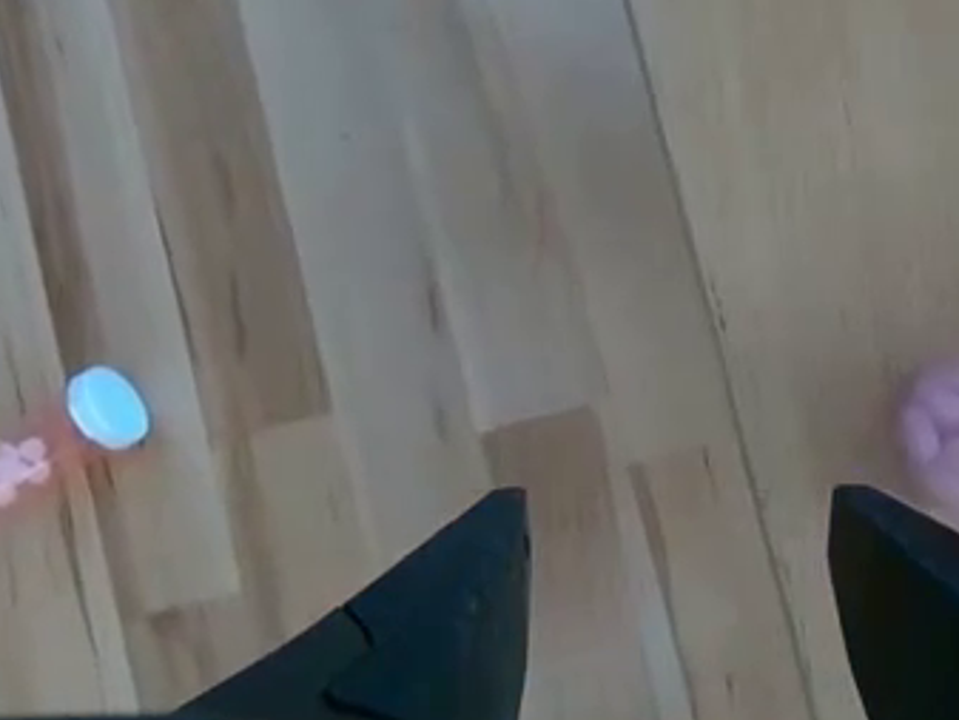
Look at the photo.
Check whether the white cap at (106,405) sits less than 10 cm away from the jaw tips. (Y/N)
N.

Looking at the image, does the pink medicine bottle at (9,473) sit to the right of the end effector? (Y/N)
N.

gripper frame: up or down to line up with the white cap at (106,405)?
In the gripper's frame, pointing straight at the white cap at (106,405) requires the gripper to move down.

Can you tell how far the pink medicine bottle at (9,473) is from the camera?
The camera is 30.4 cm from the pink medicine bottle at (9,473).

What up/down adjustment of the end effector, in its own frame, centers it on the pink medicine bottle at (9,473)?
The gripper's vertical error to the pink medicine bottle at (9,473), expressed in its own frame, is 8.5 cm down.

